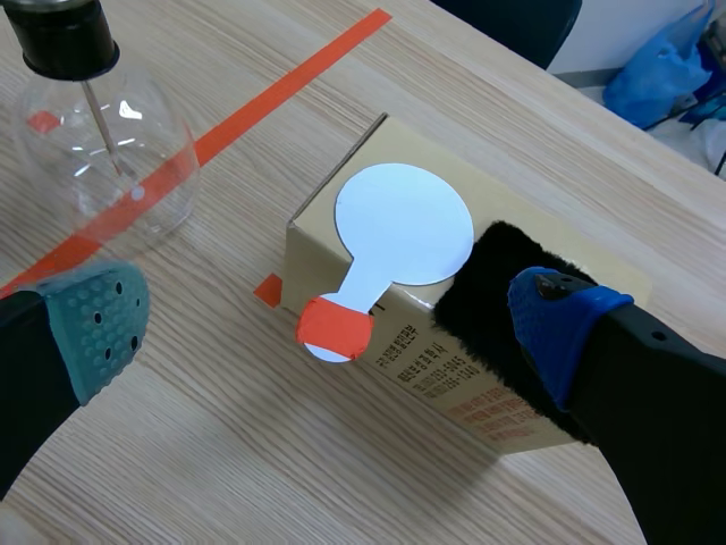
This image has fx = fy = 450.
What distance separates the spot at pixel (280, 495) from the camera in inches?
About 10.1 inches.
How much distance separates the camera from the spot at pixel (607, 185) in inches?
About 16.8 inches.
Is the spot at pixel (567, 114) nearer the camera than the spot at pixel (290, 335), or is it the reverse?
The spot at pixel (290, 335).
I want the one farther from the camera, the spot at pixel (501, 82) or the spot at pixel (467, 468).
The spot at pixel (501, 82).
